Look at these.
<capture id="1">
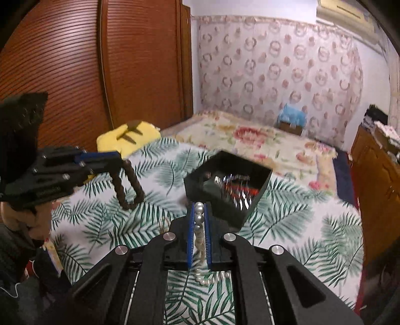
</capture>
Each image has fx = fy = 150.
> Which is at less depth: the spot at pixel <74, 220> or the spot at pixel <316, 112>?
the spot at pixel <74, 220>
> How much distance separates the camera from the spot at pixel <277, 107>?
1.72 m
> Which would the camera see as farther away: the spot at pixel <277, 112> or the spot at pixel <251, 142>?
the spot at pixel <277, 112>
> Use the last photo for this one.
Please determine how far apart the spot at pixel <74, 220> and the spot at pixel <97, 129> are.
0.73 m
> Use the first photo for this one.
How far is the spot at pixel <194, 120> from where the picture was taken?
1.30 m
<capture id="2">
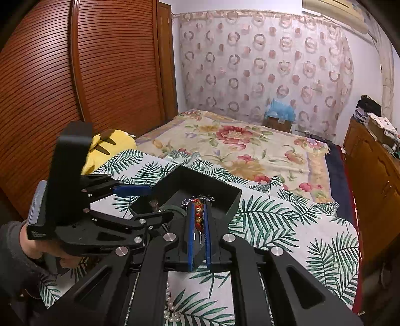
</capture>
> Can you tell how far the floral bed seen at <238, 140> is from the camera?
1.04 m
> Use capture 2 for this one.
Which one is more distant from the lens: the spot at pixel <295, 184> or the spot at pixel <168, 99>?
the spot at pixel <168, 99>
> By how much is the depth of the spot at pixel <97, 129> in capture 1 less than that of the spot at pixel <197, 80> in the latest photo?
1.14 m
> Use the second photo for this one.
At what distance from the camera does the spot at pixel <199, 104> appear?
2.14 m
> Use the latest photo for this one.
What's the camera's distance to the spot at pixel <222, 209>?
0.26 m
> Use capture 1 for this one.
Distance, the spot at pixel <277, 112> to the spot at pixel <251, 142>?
1.10 m
